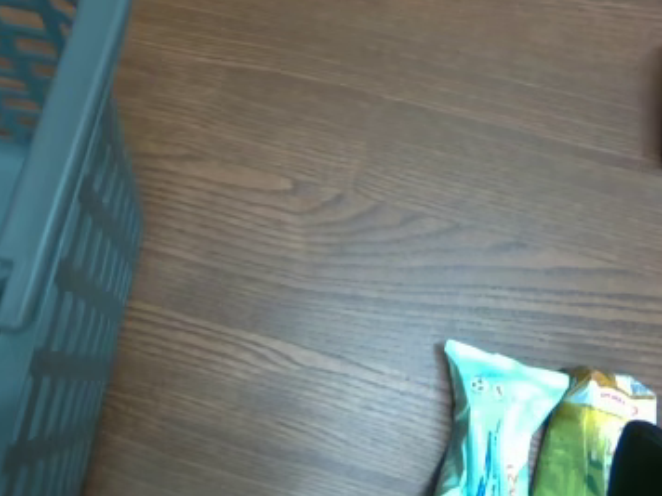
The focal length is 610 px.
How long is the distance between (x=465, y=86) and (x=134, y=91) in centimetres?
27.3

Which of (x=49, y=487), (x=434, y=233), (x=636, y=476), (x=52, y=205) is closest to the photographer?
(x=636, y=476)

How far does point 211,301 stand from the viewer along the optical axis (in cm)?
44.7

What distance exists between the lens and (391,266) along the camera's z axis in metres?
0.47

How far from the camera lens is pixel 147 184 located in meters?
0.46

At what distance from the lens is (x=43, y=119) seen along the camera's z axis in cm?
17.6

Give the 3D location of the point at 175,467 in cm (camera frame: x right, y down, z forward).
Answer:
(-10.9, 15.4, 41.7)

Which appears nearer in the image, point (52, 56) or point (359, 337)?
point (52, 56)

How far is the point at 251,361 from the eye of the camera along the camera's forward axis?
0.44 metres

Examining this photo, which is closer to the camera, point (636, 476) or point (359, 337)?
point (636, 476)

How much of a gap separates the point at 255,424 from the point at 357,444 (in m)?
0.07

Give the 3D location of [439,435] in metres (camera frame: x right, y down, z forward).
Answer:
(0.077, 0.134, 0.440)

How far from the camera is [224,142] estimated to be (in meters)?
0.48

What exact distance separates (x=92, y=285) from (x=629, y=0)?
1.678ft

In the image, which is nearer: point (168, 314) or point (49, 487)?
point (49, 487)

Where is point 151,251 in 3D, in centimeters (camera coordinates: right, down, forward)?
(-13.7, 0.3, 45.1)

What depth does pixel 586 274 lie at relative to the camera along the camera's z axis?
0.48 metres

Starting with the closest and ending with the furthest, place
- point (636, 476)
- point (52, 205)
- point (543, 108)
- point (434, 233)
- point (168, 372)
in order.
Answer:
point (636, 476) < point (52, 205) < point (168, 372) < point (434, 233) < point (543, 108)

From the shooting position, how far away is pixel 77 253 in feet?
0.83

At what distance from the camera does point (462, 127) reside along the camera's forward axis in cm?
50.0

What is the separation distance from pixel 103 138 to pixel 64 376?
0.371 feet

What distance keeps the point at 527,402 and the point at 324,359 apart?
14.2 centimetres

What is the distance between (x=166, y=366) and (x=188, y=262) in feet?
0.26
